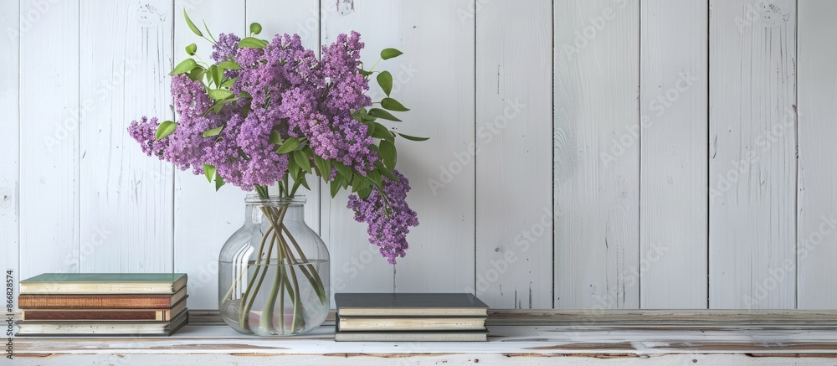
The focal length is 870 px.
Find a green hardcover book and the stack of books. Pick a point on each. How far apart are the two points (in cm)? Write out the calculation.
Green hardcover book: at (104, 283), depth ~ 118.1 cm
Stack of books: at (102, 303), depth ~ 118.1 cm
Gap in the image plane ~ 2.7 cm
Depth gap = 118.1 - 118.1 = 0.0 cm
Distance = sqrt(gap in the image plane**2 + depth gap**2) = sqrt(2.7**2 + 0.0**2) = 2.7 cm
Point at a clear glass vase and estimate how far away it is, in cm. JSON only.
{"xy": [274, 270], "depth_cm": 117.0}
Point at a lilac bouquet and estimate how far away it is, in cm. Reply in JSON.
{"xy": [289, 128], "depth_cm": 111.4}
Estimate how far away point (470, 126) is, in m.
1.34
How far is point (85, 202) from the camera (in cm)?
132.0
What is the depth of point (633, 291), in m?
1.34
